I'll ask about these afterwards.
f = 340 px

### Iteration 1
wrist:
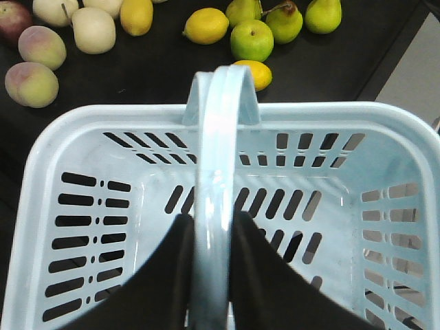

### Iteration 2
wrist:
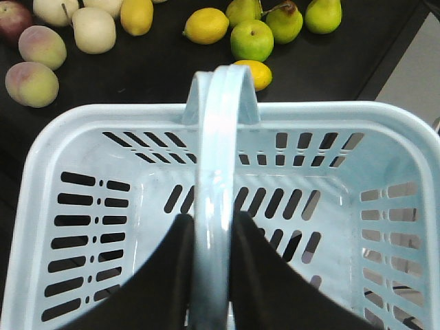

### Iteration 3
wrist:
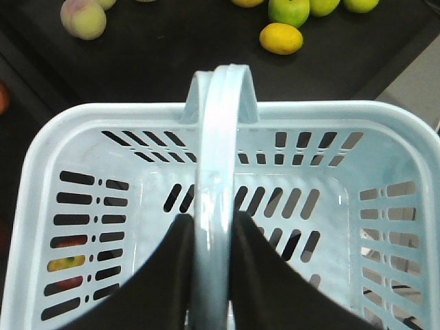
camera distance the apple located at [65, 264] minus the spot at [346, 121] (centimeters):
5.7
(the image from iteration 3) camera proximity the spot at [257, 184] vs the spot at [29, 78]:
spot at [257, 184]
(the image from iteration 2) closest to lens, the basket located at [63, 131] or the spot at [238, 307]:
spot at [238, 307]
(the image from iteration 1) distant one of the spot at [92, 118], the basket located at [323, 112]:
spot at [92, 118]
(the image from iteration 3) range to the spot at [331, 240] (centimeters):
31.1
